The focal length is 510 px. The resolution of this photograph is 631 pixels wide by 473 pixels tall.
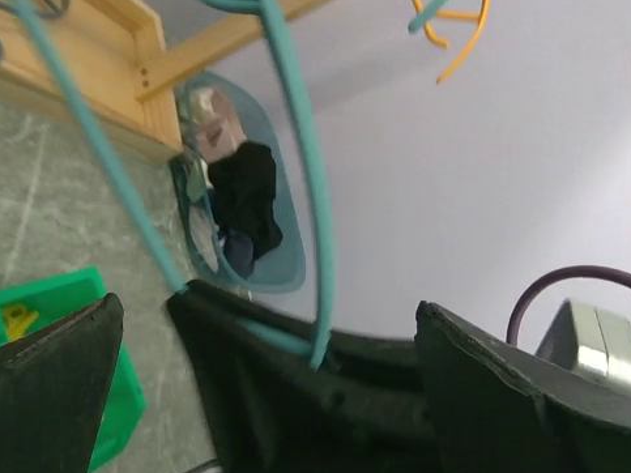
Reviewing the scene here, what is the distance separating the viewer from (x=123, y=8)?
73.1cm

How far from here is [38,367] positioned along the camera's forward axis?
3.85 inches

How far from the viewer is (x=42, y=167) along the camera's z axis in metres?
0.54

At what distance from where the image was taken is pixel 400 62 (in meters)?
0.88

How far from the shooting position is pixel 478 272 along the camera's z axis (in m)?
0.80

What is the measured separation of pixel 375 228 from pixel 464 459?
0.77m

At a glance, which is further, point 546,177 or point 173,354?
point 546,177

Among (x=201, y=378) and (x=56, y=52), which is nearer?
(x=201, y=378)

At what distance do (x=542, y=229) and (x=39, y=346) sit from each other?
78.5 centimetres

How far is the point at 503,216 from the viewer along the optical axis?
80.0cm

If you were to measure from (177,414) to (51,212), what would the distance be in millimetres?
284

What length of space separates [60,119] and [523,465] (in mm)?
618

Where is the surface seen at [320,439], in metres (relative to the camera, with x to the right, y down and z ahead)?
(0.002, 0.078, 0.193)

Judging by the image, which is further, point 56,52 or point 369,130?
point 369,130

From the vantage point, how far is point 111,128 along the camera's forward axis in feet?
2.04

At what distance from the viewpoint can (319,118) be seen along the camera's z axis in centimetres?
93.2

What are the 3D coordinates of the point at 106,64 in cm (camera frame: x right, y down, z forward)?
(-28.9, -23.8, 69.7)

